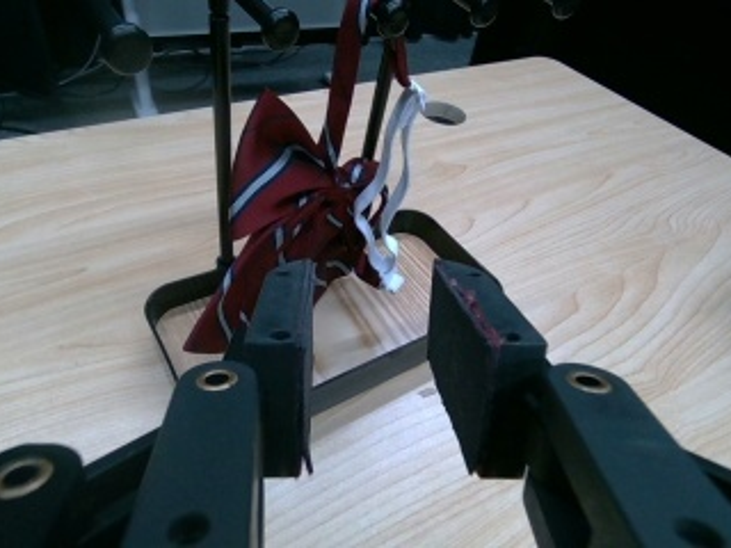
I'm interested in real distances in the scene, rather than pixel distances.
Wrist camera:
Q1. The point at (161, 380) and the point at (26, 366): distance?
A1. Close to 73 millimetres.

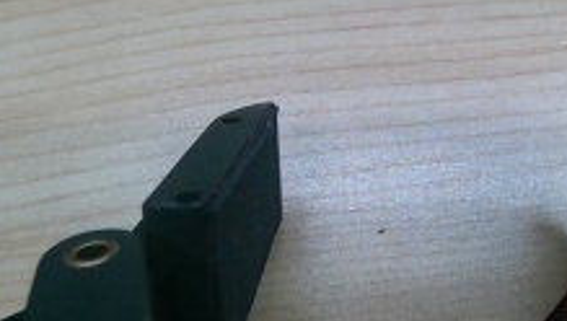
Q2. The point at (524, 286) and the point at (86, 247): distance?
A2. Close to 75 millimetres.

